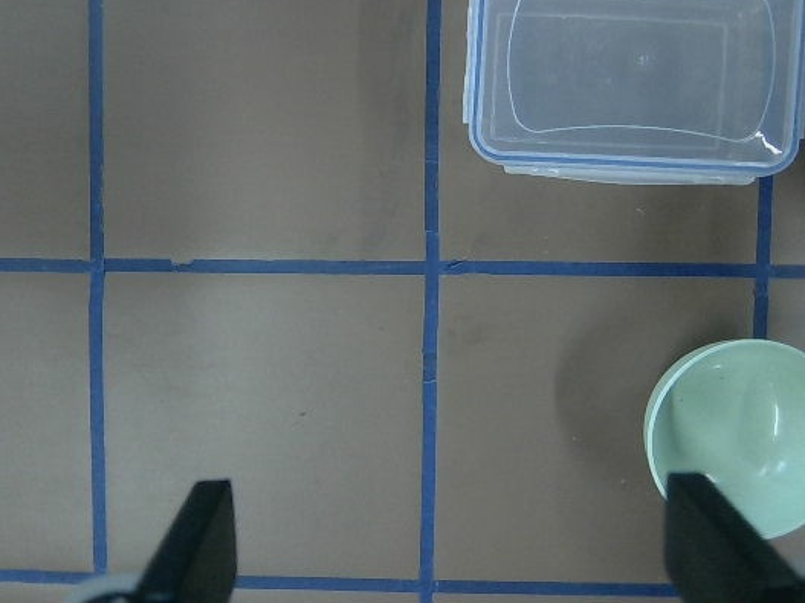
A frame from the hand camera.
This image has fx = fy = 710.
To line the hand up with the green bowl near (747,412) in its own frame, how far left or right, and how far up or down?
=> Move 24.4 cm to the right and 10.2 cm down.
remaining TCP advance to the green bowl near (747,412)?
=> Roughly 34.3 cm ahead of the tips.
